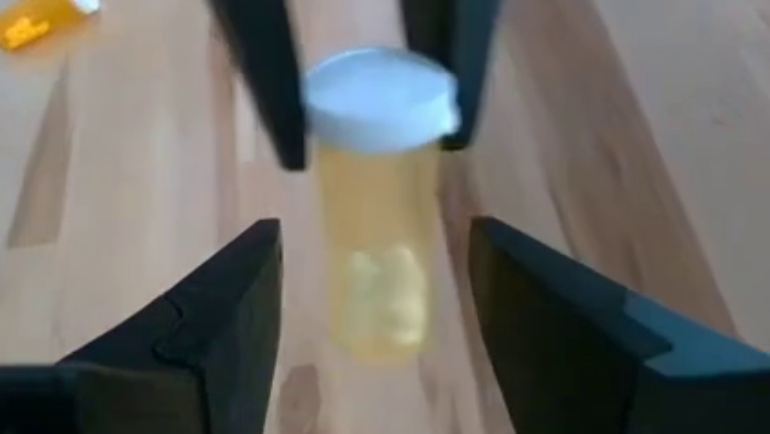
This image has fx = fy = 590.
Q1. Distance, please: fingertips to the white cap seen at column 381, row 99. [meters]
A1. 0.03 meters

